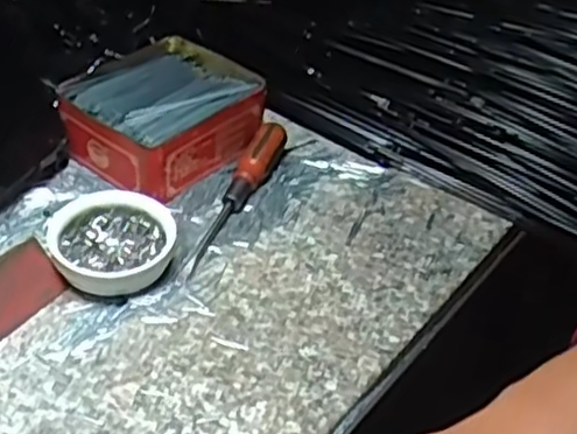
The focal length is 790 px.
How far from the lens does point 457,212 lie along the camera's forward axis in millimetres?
548

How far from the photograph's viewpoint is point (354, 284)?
48.3 centimetres

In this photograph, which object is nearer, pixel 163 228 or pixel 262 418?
pixel 262 418

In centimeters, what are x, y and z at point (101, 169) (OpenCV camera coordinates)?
(-12.7, -3.2, 53.0)

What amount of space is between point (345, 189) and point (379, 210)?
3.2 cm

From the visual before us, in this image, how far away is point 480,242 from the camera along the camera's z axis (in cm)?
52.7

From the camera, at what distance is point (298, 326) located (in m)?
0.450

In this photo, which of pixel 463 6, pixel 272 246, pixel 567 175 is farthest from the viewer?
pixel 463 6

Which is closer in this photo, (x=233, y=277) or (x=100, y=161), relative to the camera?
(x=233, y=277)

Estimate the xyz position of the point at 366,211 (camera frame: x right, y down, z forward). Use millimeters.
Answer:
(52, -4, 536)

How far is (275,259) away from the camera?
493 mm

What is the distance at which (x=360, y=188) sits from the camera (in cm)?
55.6

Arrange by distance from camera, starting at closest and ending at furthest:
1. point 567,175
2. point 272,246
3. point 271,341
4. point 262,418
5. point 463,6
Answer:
1. point 262,418
2. point 271,341
3. point 272,246
4. point 567,175
5. point 463,6

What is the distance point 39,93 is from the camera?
0.519 meters

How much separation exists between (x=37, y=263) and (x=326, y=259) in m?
0.175

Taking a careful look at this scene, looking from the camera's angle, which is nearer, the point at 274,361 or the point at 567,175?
the point at 274,361

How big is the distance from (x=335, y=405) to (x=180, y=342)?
3.59 inches

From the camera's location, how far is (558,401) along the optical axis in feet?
0.984

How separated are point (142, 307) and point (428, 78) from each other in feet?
0.954

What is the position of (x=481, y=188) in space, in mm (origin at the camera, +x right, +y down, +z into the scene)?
(135, -20, 561)

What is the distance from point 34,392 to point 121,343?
0.053 meters

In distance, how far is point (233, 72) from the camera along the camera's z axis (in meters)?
0.585

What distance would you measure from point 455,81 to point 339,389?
0.283 metres
